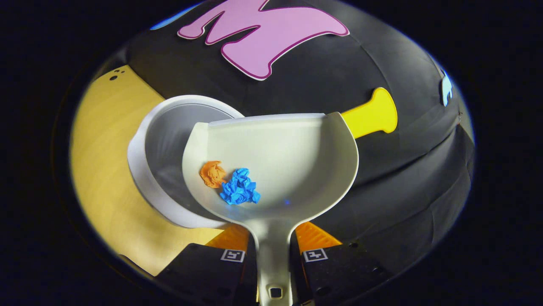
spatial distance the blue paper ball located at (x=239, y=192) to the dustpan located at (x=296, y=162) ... 78 mm
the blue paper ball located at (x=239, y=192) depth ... 147 mm
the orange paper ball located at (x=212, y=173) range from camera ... 152 mm
